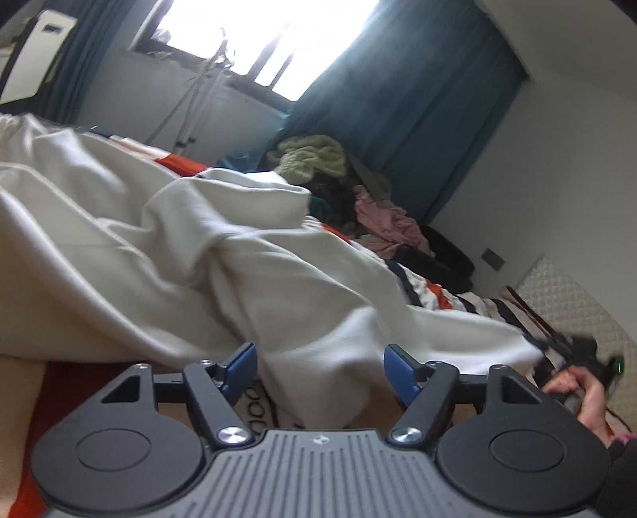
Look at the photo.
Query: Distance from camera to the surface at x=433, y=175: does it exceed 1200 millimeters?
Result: Yes.
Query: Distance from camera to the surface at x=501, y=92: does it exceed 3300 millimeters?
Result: No.
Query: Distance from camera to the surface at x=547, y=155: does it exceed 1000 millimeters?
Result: Yes.
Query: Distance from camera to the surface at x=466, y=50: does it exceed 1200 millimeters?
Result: Yes.
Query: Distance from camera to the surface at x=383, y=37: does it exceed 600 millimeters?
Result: Yes.
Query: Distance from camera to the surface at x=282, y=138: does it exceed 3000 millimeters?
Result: No.
